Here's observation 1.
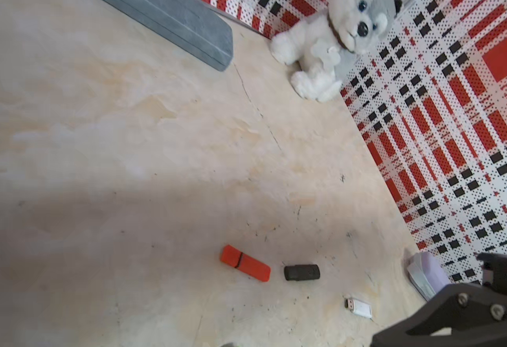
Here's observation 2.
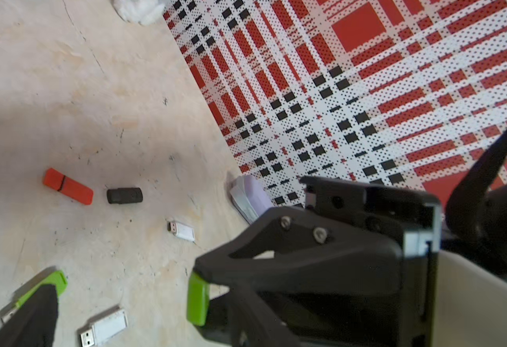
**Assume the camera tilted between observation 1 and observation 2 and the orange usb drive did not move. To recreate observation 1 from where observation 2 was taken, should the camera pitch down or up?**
up

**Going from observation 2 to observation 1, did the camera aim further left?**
yes

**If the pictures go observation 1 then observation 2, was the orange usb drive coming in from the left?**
no

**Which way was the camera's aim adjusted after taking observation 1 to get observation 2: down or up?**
down

